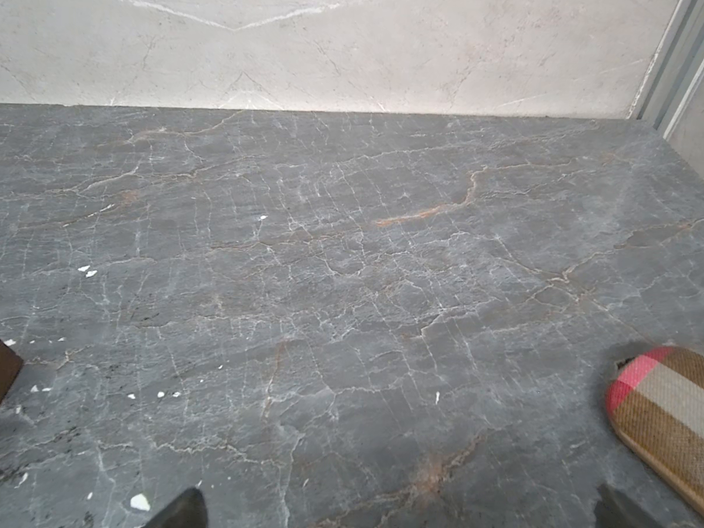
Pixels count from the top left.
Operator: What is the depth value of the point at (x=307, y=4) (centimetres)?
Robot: approximately 38.4 centimeters
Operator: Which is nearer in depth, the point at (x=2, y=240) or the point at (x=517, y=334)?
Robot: the point at (x=517, y=334)
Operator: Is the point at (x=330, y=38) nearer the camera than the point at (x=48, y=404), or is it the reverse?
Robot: the point at (x=48, y=404)
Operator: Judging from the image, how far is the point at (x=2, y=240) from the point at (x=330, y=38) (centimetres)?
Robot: approximately 30.0 centimeters
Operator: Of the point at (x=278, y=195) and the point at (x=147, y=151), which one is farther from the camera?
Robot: the point at (x=147, y=151)
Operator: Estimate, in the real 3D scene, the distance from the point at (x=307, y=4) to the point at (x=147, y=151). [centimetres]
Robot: approximately 19.0 centimeters
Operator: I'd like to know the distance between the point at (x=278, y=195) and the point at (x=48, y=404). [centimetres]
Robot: approximately 18.2 centimeters
